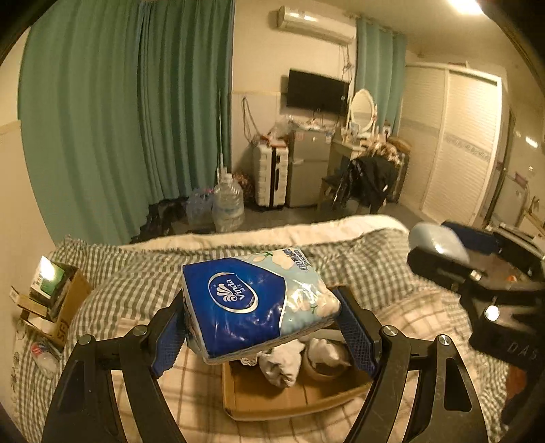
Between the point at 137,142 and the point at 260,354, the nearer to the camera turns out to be the point at 260,354.
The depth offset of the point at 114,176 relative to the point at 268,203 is -0.85 m.
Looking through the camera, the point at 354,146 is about 1.88 m away.
